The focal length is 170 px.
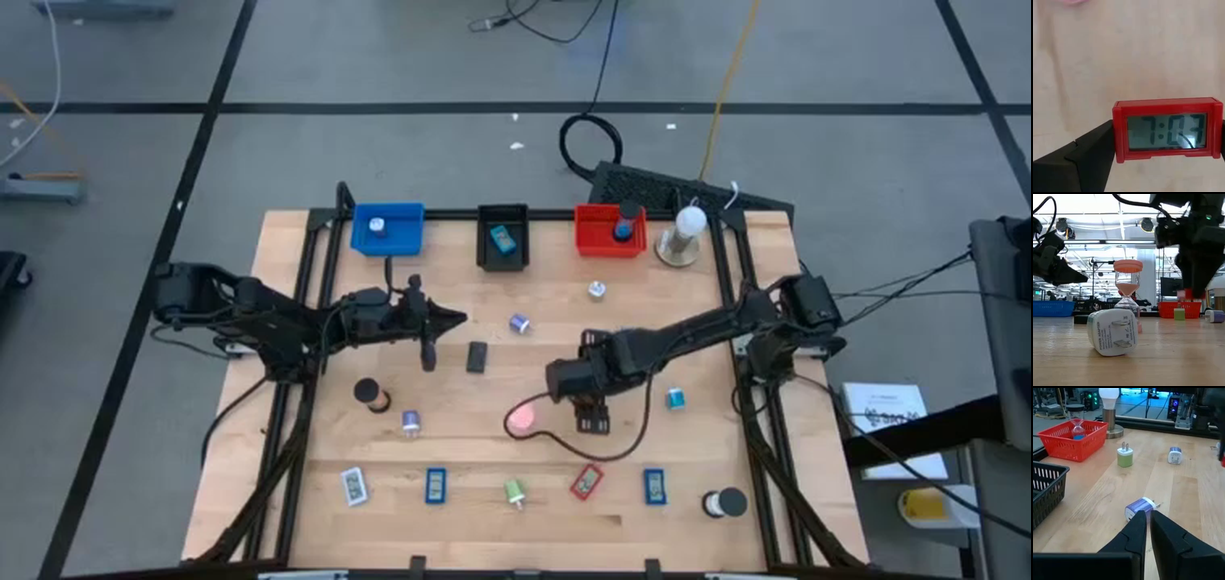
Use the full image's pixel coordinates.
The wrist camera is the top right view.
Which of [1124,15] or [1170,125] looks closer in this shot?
[1170,125]

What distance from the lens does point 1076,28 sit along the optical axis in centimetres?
13.7

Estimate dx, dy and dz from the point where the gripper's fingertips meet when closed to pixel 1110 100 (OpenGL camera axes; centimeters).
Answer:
(-3.8, 1.5, -4.0)

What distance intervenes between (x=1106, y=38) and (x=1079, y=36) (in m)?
0.021

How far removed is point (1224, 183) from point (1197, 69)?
4.54 inches

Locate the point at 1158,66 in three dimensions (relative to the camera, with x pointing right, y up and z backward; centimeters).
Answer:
(2.5, 2.4, -14.1)

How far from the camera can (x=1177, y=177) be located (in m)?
0.158

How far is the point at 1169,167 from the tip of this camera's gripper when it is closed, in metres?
0.069

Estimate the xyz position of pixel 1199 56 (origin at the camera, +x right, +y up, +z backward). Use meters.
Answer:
(0.058, 0.033, -0.138)

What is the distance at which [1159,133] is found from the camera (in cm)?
9.2

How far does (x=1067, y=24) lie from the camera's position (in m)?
0.137

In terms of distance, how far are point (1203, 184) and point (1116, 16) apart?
17.0 centimetres

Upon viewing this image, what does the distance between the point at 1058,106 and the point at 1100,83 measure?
40 millimetres

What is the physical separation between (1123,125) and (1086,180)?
0.033m

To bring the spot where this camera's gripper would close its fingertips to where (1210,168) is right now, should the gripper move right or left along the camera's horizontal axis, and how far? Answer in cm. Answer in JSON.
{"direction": "right", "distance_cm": 5.4}

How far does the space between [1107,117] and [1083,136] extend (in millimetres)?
67

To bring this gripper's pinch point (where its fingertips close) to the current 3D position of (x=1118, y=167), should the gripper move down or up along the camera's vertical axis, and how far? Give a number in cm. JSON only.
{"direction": "down", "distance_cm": 4.5}

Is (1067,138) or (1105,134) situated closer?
(1105,134)

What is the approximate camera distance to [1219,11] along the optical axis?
132 mm

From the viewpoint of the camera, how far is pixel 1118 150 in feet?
0.314

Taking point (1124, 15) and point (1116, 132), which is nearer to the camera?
point (1116, 132)

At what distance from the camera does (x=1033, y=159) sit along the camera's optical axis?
158 millimetres

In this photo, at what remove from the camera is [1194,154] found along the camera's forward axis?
9.2cm

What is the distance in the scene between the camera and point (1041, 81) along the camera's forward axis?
0.477 feet

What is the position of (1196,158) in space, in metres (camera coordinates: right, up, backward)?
(0.063, -0.058, -0.154)

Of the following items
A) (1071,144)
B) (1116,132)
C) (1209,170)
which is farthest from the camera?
(1209,170)

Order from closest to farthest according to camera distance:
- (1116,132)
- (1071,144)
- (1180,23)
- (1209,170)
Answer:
(1071,144) < (1116,132) < (1180,23) < (1209,170)
